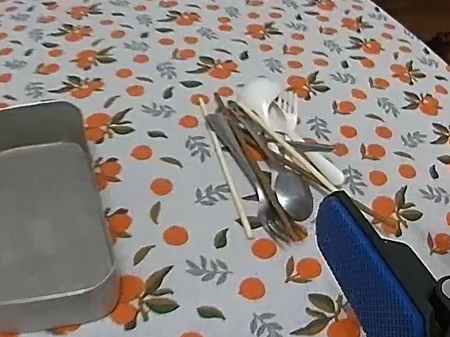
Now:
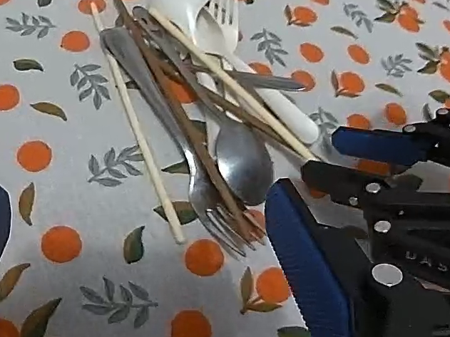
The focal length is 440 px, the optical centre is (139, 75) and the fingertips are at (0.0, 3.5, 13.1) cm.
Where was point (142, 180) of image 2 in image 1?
[228, 203]
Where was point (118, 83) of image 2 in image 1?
[216, 148]
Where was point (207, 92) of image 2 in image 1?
[274, 154]
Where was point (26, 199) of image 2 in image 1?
[155, 210]
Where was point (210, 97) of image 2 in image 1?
[275, 157]
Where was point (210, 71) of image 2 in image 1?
[276, 142]
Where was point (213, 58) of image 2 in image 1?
[279, 134]
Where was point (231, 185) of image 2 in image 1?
[285, 208]
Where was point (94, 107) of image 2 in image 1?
[200, 161]
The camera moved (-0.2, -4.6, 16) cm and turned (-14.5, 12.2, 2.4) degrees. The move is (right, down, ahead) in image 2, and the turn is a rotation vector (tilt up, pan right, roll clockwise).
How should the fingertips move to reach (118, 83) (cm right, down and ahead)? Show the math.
In image 1: (216, 148)
Lens distortion: small
Without the rotation = (216, 148) rotated by (14.5, -12.2, -2.4) degrees = (121, 34)
Parallax in y = 34 − 83 = -49 px
Pixels from centre = 34 − 75 = -41 px
Depth = (focal length × move down − pixels from centre × move ahead) / parallax = (440 × (-4.6) − (-41) × 16) / (-49) = (-2024 − (-656)) / (-49) = -1368 / (-49) = 27.9 cm
Right of the camera = (x − centre x) × depth / focal length = (118 − 139) × 27.9 / 440 = -1.3 cm
Down from the camera = (y − centre y) × depth / focal length = (83 − 75) × 27.9 / 440 = 0.5 cm
Offset = (right, down, depth) − fingertips = (-1.3, 0.5, 27.9) − (0.0, 3.5, 13.1) = (-1.3, -3.0, 14.8) cm
Would the fingertips close on that exact spot? no
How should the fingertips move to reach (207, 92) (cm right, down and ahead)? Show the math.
In image 1: (274, 154)
Lens distortion: too large to triangulate
Depth by eye ≈ 28.1 cm
Right of the camera = (x − centre x) × depth / focal length = (207 − 139) × 28.1 / 440 = 4.3 cm
Down from the camera = (y − centre y) × depth / focal length = (92 − 75) × 28.1 / 440 = 1.1 cm
Offset = (right, down, depth) − fingertips = (4.3, 1.1, 28.1) − (0.0, 3.5, 13.1) = (4.3, -2.4, 15.0) cm
Would the fingertips close on that exact spot? no
